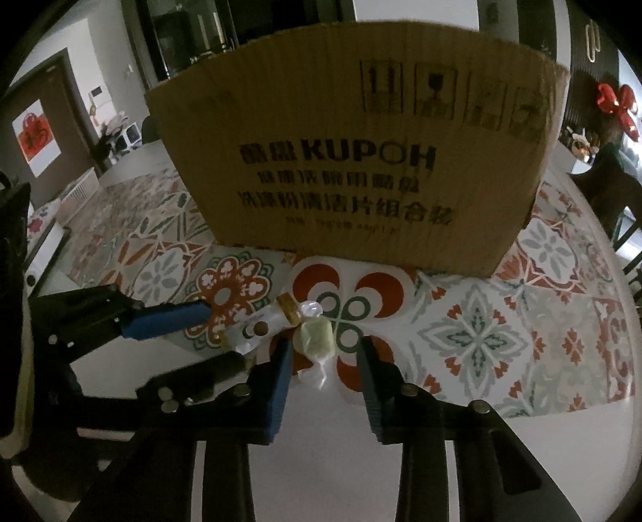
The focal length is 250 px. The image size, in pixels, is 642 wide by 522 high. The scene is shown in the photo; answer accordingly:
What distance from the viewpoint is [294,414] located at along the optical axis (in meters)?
0.120

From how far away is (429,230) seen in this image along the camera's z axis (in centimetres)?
13.2

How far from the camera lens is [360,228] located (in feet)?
0.483

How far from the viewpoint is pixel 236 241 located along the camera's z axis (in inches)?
7.78

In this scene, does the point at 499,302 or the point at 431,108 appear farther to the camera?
the point at 499,302

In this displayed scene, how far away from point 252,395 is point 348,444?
0.068 m

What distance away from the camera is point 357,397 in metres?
0.122

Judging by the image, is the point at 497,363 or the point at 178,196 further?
the point at 178,196

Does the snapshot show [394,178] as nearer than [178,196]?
Yes

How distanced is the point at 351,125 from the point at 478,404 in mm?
120

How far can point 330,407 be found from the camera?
0.121 m

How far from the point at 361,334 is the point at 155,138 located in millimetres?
1020

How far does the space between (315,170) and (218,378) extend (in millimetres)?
116

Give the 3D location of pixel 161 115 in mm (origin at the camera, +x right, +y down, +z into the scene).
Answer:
(-102, -100, 104)

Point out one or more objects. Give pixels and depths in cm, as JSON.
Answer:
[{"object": "pale green wrapped candy", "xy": [313, 339], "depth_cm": 13.6}, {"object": "patterned tile cloth", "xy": [502, 341], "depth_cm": 12.4}]

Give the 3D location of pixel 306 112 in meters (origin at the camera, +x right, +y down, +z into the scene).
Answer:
(-0.008, -0.073, 0.093)

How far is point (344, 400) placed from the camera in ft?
0.401

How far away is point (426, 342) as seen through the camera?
0.443 ft
